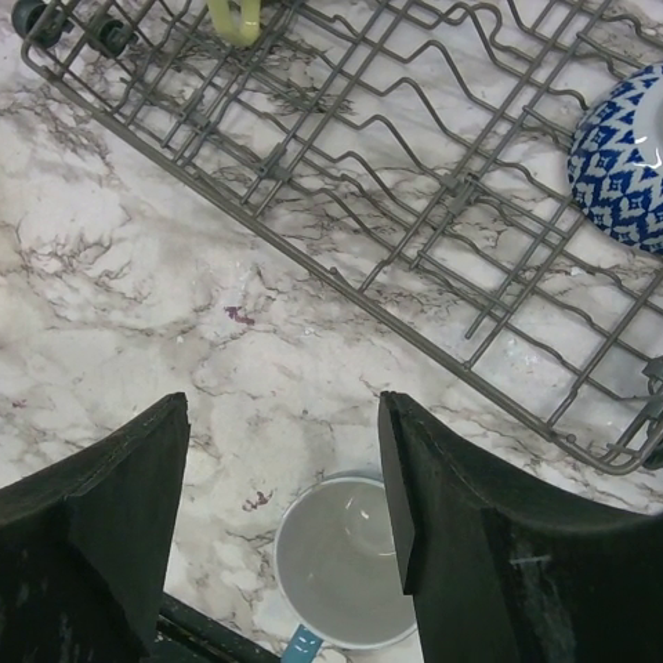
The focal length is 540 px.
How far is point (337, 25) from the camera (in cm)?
40.6
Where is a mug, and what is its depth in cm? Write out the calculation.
Pixel: (239, 35)
Edge pixels: (213, 23), (258, 23)
Span in pixels = 258 - 213 = 45 px
Physical span: about 3.3 cm
Depth = focal length * physical span / span in pixels = 540 * 3.3 / 45 = 39.6 cm
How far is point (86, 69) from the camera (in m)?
0.462
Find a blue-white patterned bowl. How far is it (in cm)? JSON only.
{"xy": [656, 152], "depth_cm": 28.8}
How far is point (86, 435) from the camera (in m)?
0.425
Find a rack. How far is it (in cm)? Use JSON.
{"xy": [319, 120], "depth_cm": 40.0}
